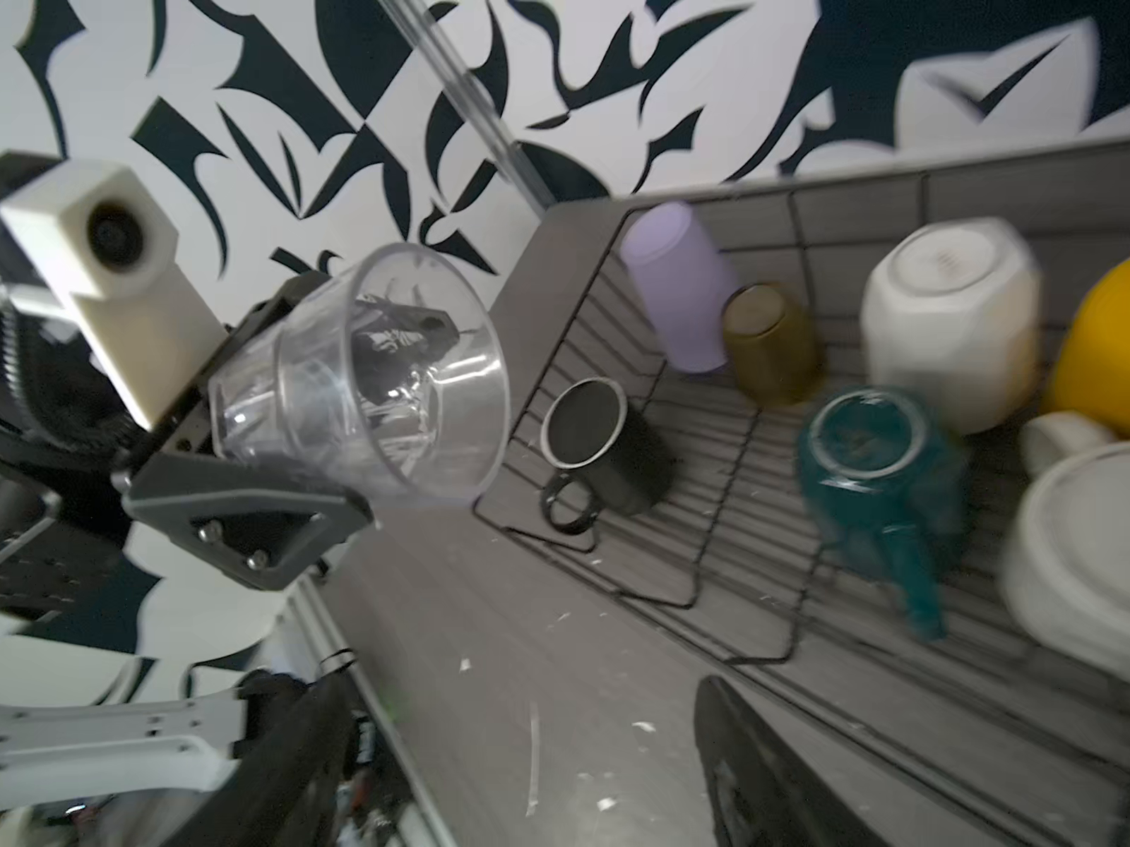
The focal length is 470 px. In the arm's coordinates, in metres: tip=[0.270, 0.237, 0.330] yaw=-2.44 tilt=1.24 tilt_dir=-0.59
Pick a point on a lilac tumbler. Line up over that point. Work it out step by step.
Lilac tumbler: pixel (679, 286)
Where the gripper would land: (831, 787)
Error right in the picture: about 0.025 m, ignoring height (the point only appears left of the landing spot because of the viewpoint)
Error up in the picture: about 0.310 m
Picture right, in the arm's axes = (cos(yaw), sin(yaw)) = (cos(-2.44), sin(-2.44)) = (-0.764, -0.645)
Picture up, in the arm's axes = (-sin(yaw), cos(yaw)) = (0.645, -0.764)
Move = error right * picture right + error up * picture up = 0.025 * (-0.764, -0.645) + 0.310 * (0.645, -0.764) = (0.181, -0.253) m
Target = tip + move = (0.270, 0.237) + (0.181, -0.253) = (0.451, -0.016) m
Length of the move = sqrt(0.181^2 + (-0.253)^2) = 0.311 m
Lined up before moving (within 0.02 m)? 0.311 >= 0.02, so no
